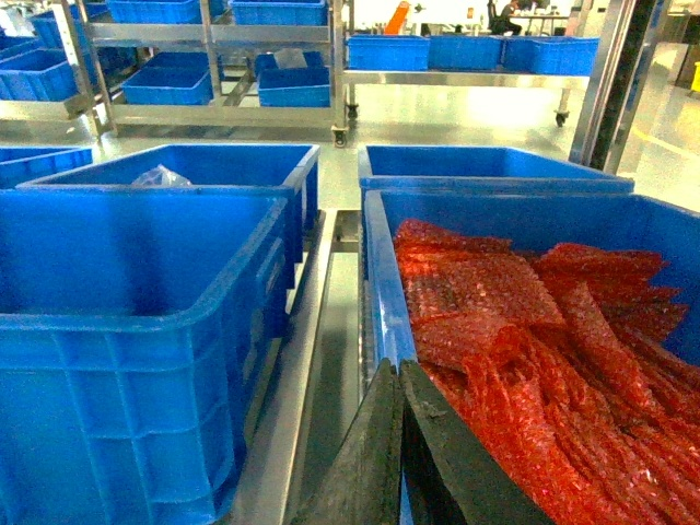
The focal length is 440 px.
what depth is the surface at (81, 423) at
25.8 cm.
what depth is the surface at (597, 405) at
33.7 cm.
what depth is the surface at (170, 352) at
24.5 cm.
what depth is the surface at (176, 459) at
28.0 cm.
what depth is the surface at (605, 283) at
48.8 cm.
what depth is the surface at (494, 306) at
42.9 cm.
